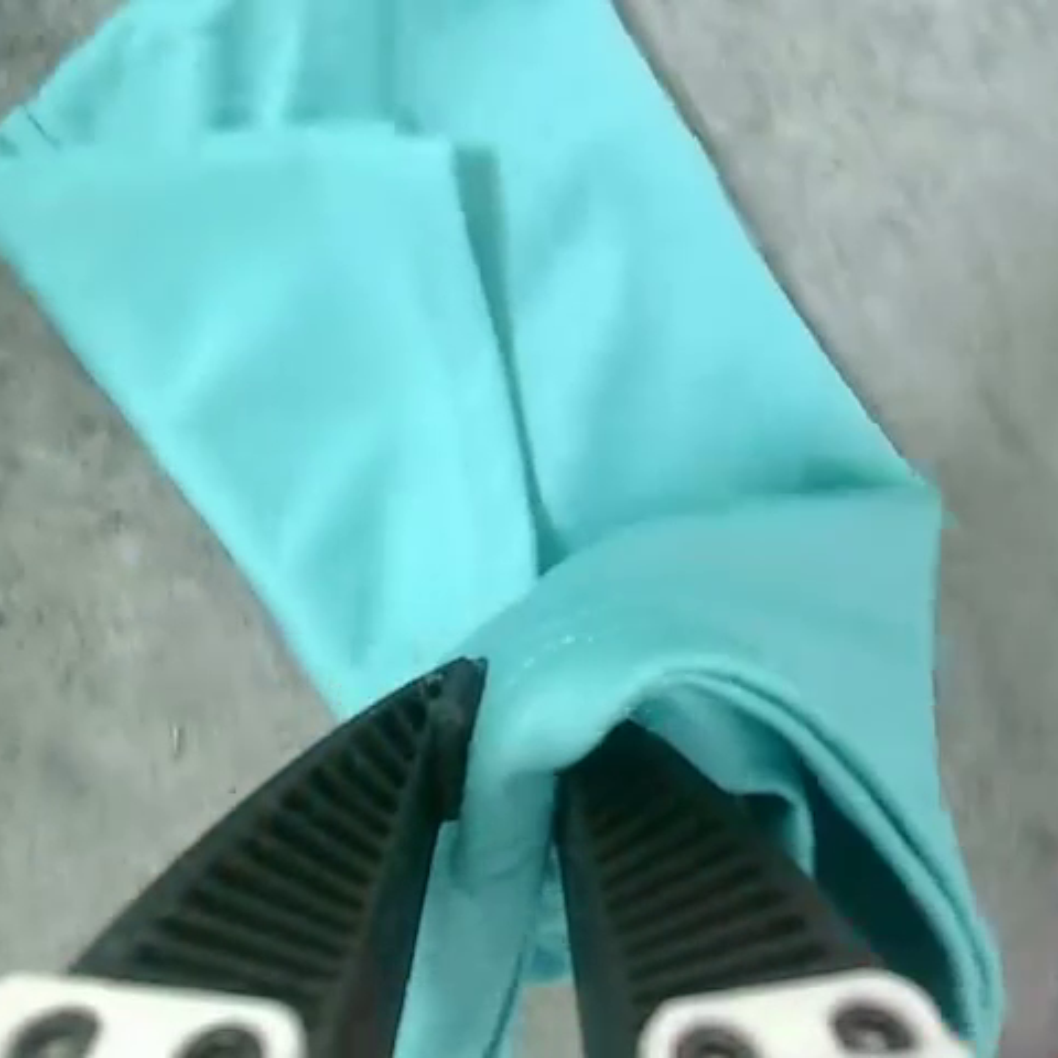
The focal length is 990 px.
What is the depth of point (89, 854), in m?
0.231
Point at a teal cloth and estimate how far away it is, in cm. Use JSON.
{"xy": [408, 274], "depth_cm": 20.7}
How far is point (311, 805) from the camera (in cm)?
10.1
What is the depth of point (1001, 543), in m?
0.249
